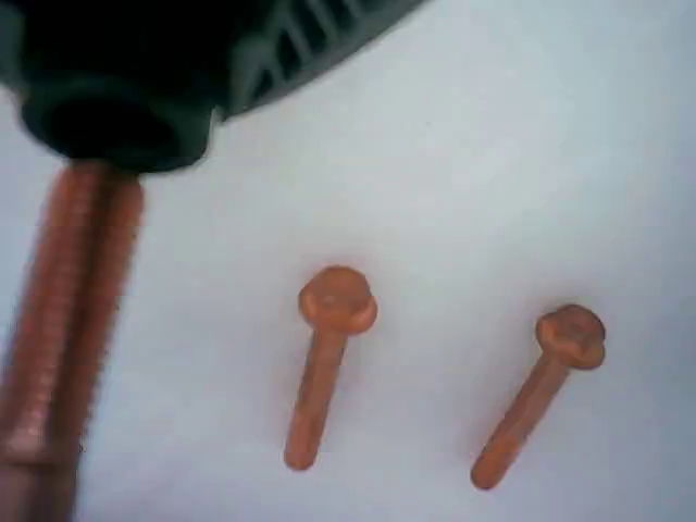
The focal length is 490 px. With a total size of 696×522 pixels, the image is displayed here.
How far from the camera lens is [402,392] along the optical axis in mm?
154

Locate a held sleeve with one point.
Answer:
[109, 126]

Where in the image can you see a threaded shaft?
(59, 326)

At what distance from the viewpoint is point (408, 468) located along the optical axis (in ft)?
0.528

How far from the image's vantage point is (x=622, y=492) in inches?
6.58

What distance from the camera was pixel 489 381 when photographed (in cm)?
15.2
